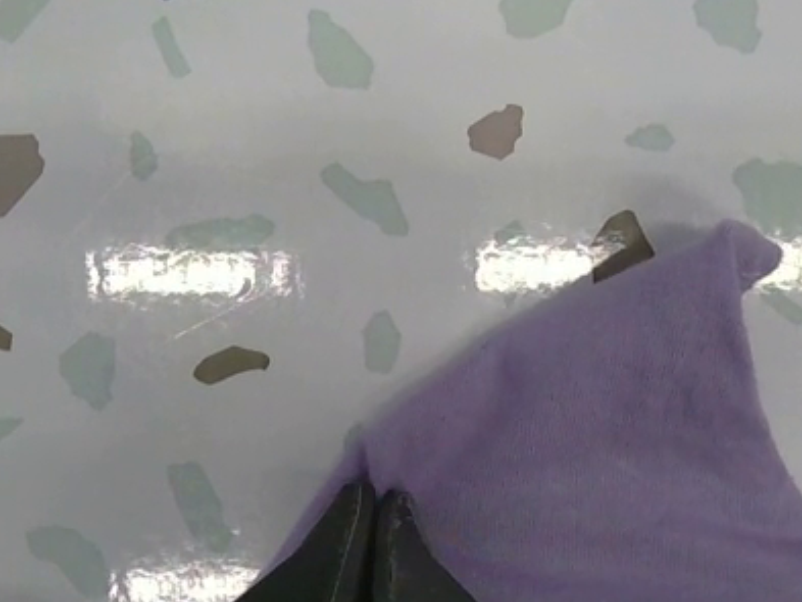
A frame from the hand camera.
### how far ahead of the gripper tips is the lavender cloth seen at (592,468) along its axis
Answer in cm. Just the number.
0.7

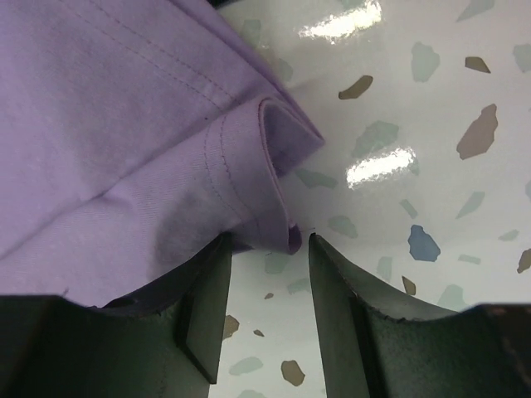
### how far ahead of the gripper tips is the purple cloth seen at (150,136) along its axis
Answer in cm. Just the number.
2.0

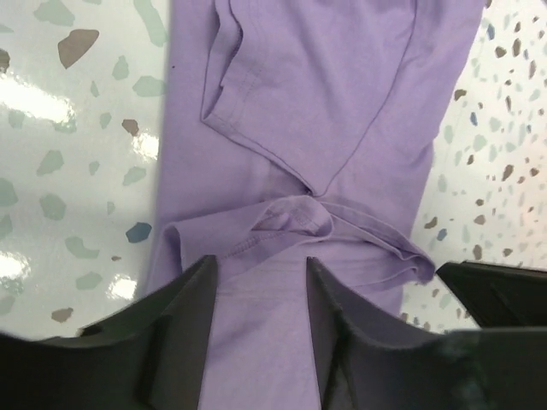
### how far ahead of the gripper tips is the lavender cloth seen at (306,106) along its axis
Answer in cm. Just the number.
14.7

